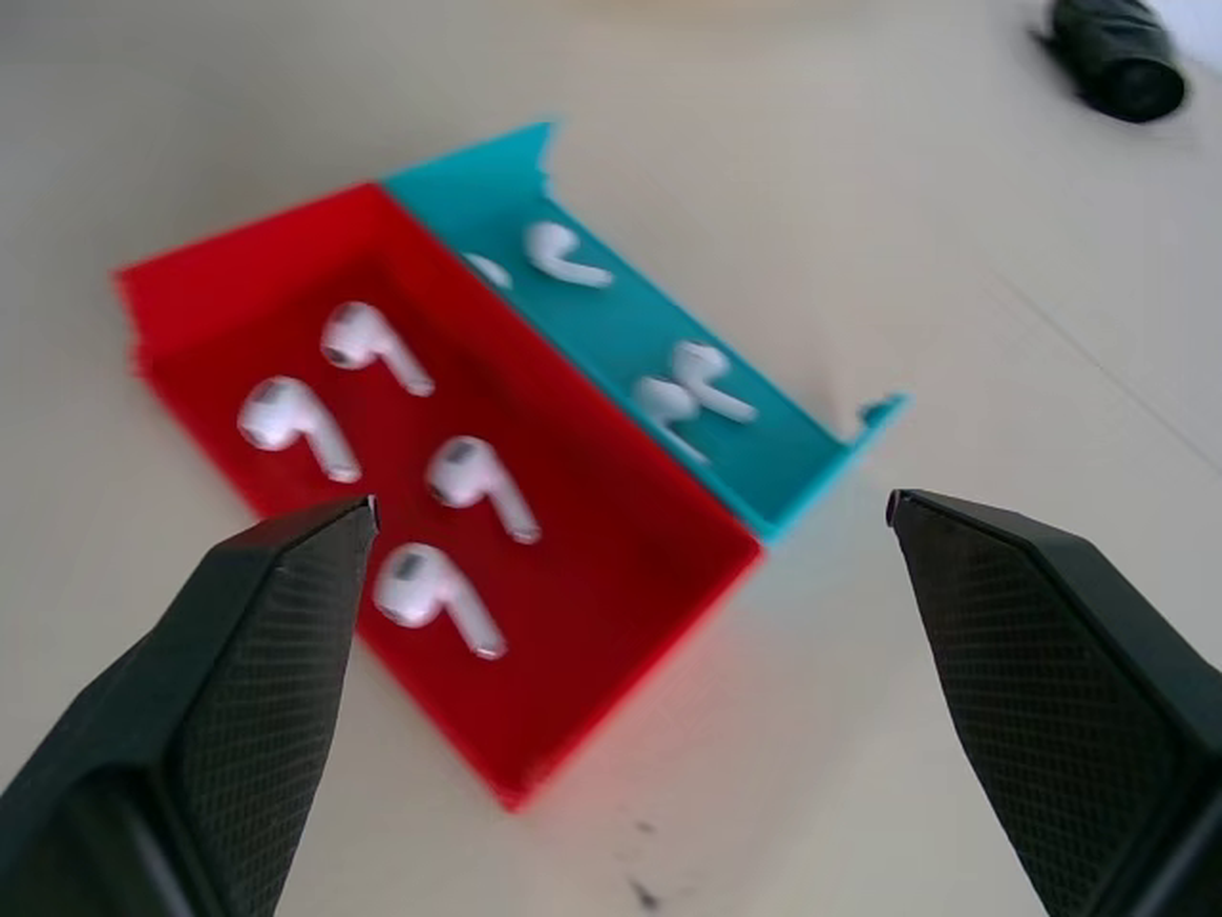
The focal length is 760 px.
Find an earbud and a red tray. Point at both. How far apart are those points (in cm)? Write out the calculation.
Earbud: pixel (281, 409), depth ≈ 22.4 cm
Red tray: pixel (592, 467), depth ≈ 24.4 cm
Difference in the image plane ≈ 9.4 cm
Depth difference = 24.4 − 22.4 = 2.0 cm
Total distance = √(difference in the image plane² + depth difference²) = √(9.4² + 2.0²) = 9.6 cm
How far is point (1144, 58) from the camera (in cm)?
45.2
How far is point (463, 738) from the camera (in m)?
0.191
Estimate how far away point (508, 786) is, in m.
0.188
